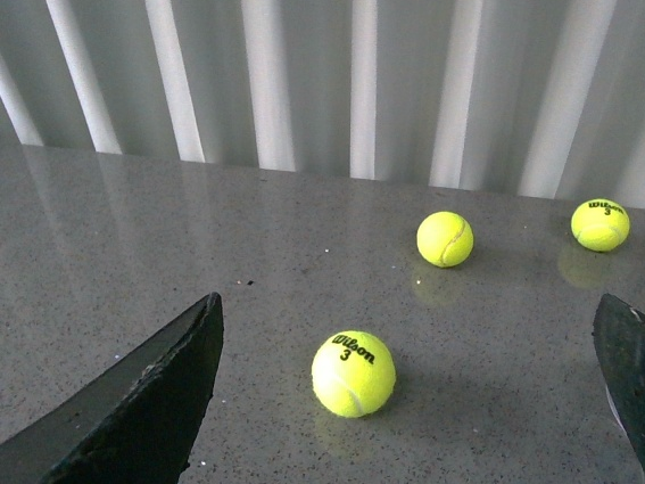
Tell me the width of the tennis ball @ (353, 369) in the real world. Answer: 2.6 inches
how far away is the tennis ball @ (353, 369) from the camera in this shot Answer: 13.6 inches
